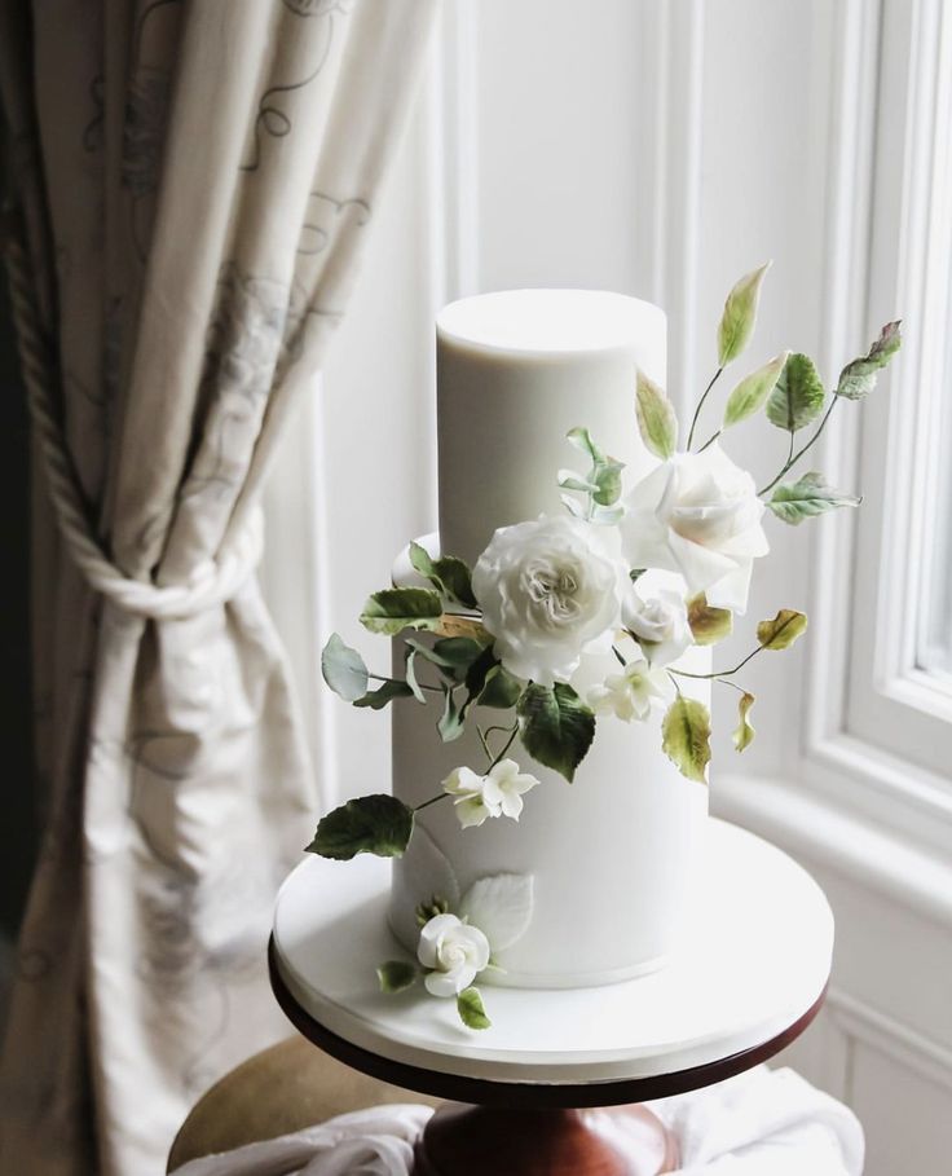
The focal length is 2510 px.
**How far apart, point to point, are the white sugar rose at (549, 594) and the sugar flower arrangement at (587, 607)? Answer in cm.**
roughly 2 cm

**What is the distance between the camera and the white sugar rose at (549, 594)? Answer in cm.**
roughly 122 cm

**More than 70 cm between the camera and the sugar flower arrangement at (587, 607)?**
yes

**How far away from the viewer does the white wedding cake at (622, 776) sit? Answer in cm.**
roughly 131 cm

